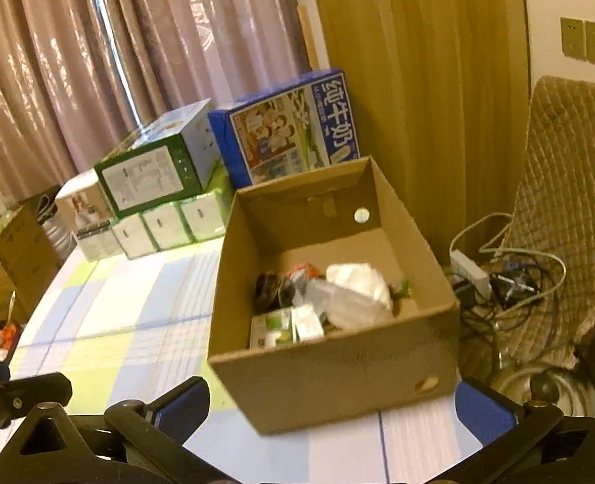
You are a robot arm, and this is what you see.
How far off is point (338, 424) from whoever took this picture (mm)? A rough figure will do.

358 mm

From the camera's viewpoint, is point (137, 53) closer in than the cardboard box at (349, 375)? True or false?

False

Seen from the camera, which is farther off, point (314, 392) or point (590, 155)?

Point (590, 155)

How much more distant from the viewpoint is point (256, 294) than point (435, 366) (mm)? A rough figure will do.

203 mm

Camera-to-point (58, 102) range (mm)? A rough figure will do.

1505 mm

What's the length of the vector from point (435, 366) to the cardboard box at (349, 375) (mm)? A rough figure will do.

82 mm

